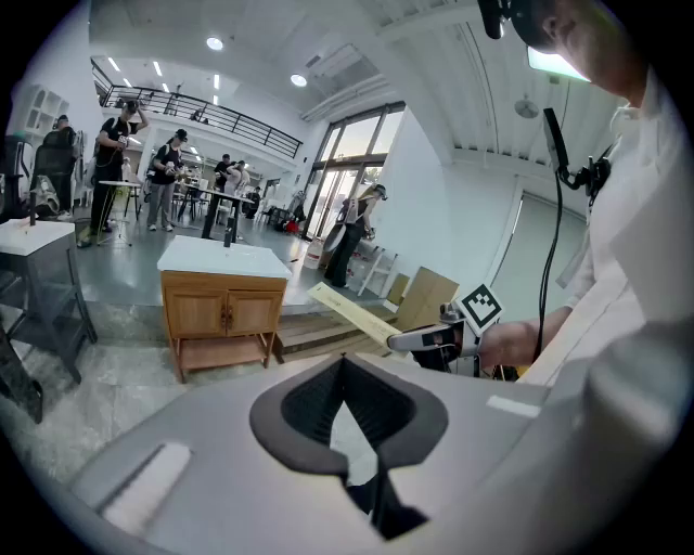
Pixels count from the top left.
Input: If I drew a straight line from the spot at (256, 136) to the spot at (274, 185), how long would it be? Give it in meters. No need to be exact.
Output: 2.03 meters
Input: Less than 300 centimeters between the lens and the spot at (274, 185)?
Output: no
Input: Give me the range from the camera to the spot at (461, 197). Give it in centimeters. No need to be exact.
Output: 190 centimeters
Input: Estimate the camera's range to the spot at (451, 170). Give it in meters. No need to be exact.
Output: 1.96 meters
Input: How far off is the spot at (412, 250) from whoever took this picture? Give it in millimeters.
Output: 2410 millimeters
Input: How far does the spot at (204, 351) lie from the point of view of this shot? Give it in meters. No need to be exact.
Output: 0.81 meters
